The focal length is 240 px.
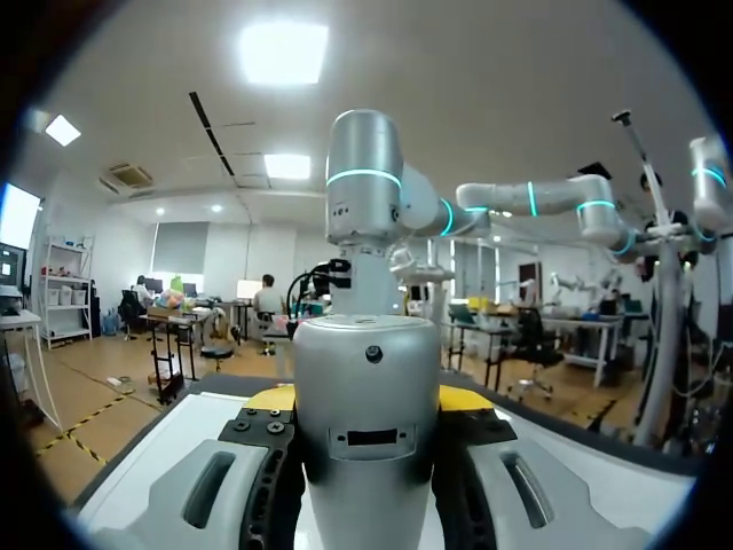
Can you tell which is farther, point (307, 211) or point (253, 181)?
point (307, 211)

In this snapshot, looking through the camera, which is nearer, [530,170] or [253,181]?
[530,170]

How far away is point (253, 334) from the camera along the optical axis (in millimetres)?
4223

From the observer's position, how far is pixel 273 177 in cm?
301.4

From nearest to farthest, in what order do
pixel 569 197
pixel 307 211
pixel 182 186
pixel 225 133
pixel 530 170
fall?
pixel 569 197
pixel 225 133
pixel 530 170
pixel 182 186
pixel 307 211

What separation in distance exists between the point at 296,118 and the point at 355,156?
91.02 inches

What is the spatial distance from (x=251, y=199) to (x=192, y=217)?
5.529 feet

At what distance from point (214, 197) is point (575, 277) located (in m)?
6.08

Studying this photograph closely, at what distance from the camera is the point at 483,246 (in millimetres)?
4764

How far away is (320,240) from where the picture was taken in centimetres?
486.5

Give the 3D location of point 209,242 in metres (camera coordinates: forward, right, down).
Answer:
(4.055, -3.294, -0.834)

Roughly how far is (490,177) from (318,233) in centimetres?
342.9

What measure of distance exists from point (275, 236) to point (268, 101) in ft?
10.56

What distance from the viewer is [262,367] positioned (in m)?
2.84

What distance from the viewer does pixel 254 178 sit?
3.06m

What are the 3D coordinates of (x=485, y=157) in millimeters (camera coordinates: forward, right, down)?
(2428, 1368, -1529)

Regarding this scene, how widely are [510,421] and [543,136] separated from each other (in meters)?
2.77

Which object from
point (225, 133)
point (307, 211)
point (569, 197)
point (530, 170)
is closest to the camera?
point (569, 197)

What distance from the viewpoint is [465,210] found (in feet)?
2.05

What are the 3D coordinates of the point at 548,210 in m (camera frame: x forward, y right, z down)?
(0.527, 0.493, -0.206)

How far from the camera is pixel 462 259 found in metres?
4.92

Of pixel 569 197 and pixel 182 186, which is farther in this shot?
pixel 182 186

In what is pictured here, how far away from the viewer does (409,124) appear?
6.624 feet
